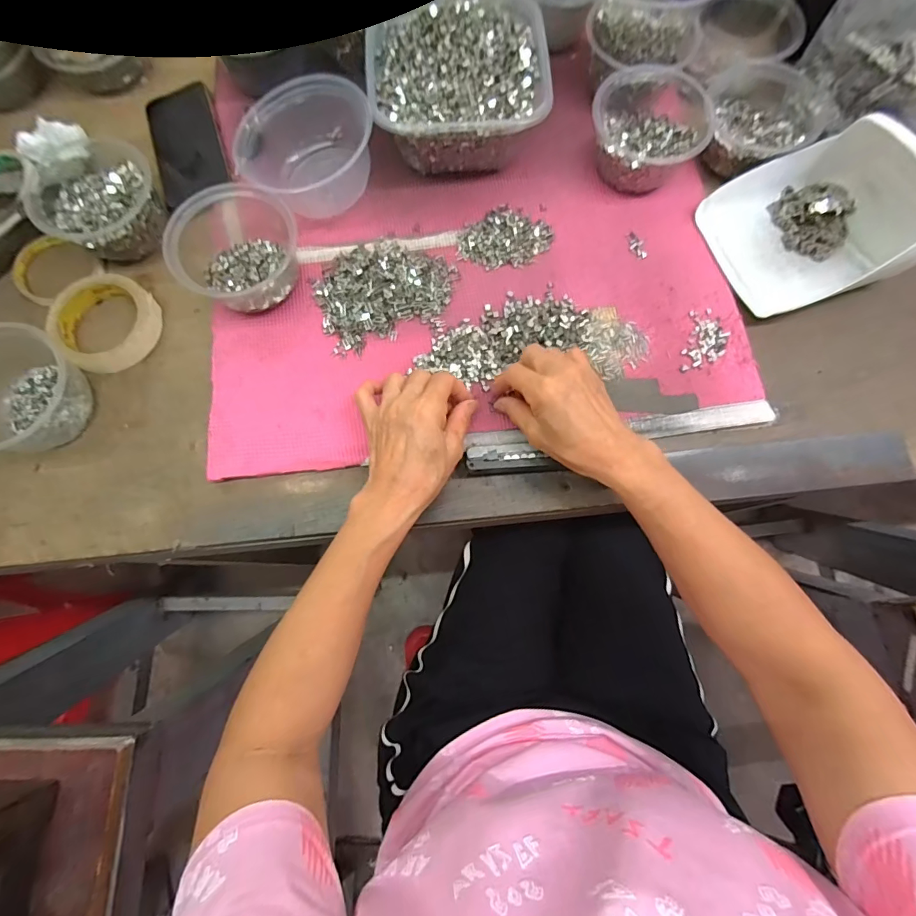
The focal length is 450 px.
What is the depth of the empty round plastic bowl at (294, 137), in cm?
45.2
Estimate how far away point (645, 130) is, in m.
0.437
